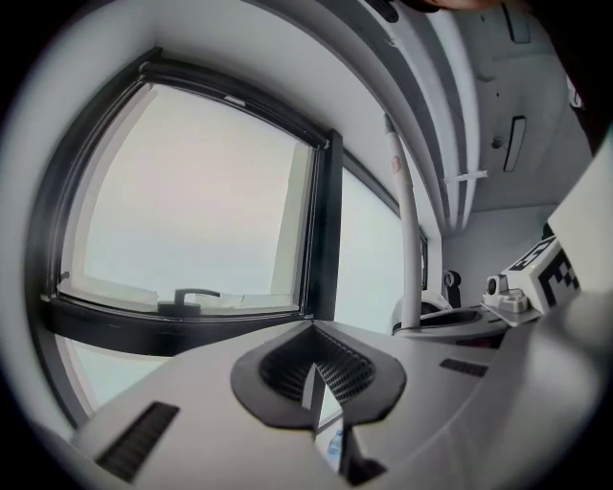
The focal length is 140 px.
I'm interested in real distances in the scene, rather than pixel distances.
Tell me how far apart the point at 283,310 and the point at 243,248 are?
0.255 metres

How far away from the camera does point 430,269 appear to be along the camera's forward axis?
207.1cm

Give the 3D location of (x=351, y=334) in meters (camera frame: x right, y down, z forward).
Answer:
(0.028, 0.057, 0.084)

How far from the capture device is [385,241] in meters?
1.099

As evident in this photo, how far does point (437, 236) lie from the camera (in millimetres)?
1987

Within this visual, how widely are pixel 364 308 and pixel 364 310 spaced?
13 mm

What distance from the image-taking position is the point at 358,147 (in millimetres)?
697

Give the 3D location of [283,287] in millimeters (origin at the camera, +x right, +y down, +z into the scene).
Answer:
(-94, 151, 523)

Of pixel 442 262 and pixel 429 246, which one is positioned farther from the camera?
pixel 429 246

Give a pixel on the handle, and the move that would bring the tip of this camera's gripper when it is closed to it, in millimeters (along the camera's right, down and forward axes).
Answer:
[196,295], offset (-320, 82, 226)

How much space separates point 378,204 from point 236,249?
1087mm

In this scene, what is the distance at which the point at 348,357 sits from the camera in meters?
0.067

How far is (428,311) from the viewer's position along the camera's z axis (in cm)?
37.3

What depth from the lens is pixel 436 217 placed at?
1421 millimetres

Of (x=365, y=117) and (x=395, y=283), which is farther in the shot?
(x=395, y=283)

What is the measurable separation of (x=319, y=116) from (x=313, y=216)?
19.45 inches

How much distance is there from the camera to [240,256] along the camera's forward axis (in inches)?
17.15

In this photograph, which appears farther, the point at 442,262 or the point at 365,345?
the point at 442,262
